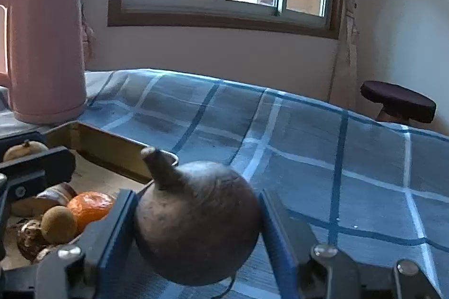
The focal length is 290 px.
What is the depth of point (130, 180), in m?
0.292
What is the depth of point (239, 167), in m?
0.330
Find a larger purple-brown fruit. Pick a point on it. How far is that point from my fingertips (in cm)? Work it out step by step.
Where the fingertips would meet: at (197, 201), depth ≈ 12.9 cm
Larger purple-brown fruit: at (200, 217), depth ≈ 8.9 cm
Forward = object depth - fingertip depth = 8.9 - 12.9 = -4.0 cm
Right of the fingertips ≈ 0.0 cm
Down from the fingertips ≈ -0.6 cm
Total distance = √(forward² + right² + down²) = √((-4.0)² + 0.0² + (-0.6)²) = 4.0 cm
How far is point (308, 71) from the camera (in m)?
2.057
